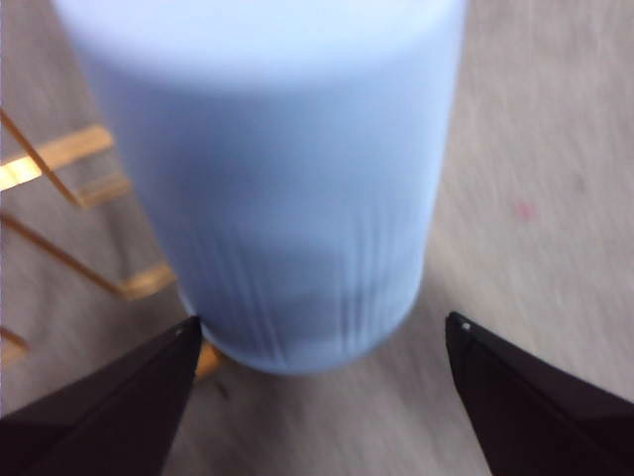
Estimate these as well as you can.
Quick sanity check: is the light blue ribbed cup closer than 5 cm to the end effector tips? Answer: nope
